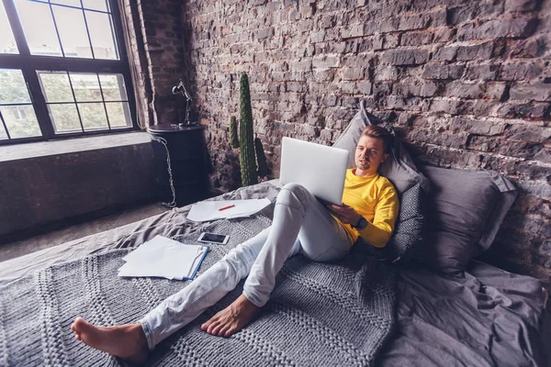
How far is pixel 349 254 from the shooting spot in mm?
1280

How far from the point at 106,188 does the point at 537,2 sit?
3.24 metres

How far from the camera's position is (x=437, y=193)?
131 centimetres

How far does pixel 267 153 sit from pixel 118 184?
5.15 feet

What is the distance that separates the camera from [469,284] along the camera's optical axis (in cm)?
111

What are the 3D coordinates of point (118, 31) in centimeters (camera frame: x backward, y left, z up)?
(-289, 170, 164)

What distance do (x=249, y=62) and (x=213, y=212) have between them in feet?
4.77

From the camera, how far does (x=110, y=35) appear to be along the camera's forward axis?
287 cm

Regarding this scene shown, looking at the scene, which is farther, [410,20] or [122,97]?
[122,97]

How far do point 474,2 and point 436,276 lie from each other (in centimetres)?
123

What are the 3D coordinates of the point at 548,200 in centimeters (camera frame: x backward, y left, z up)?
(-115, -117, -7)

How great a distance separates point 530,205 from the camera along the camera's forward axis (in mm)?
1199

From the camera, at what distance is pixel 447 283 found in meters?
1.12

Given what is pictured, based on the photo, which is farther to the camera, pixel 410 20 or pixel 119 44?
pixel 119 44

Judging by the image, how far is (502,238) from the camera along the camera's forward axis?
1298 millimetres

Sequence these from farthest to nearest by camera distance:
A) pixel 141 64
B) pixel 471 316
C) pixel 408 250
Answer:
pixel 141 64 → pixel 408 250 → pixel 471 316

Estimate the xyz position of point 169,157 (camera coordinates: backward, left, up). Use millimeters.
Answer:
(-2555, 1011, 250)

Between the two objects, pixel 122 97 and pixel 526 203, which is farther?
pixel 122 97

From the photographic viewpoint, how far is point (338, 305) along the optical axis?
0.97 meters

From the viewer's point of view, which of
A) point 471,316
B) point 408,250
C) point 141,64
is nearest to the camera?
point 471,316

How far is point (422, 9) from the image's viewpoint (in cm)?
135

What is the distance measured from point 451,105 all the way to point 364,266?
0.92 metres

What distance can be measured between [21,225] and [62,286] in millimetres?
1881
